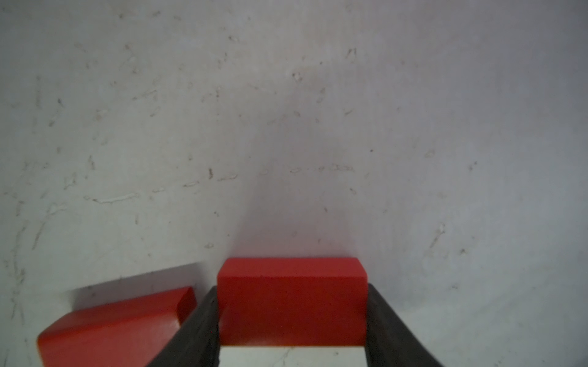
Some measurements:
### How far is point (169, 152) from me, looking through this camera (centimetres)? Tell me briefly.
Along the camera's viewing axis, point (169, 152) is 9.2 centimetres out.

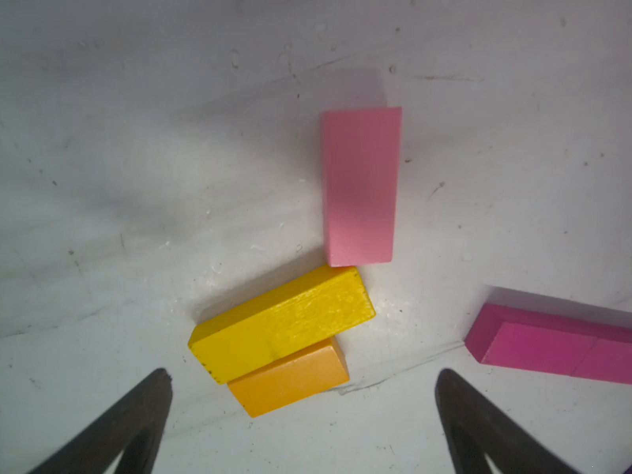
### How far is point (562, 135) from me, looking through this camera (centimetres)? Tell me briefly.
Along the camera's viewing axis, point (562, 135) is 12.0 centimetres out.

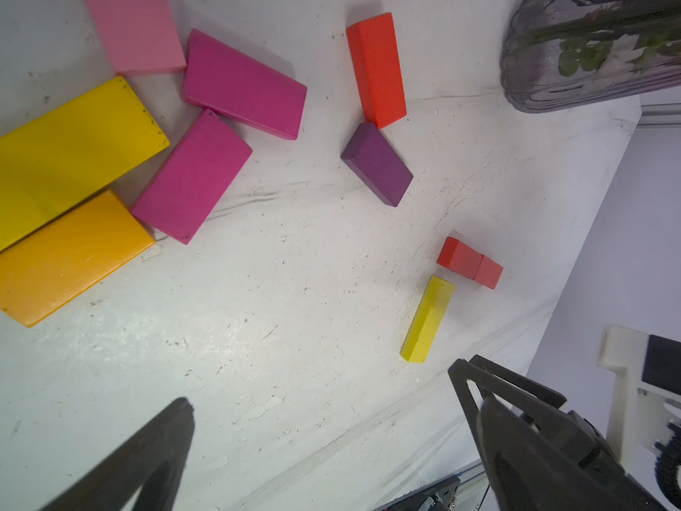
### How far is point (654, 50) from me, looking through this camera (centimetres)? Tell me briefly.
Along the camera's viewing axis, point (654, 50) is 20.2 centimetres out.

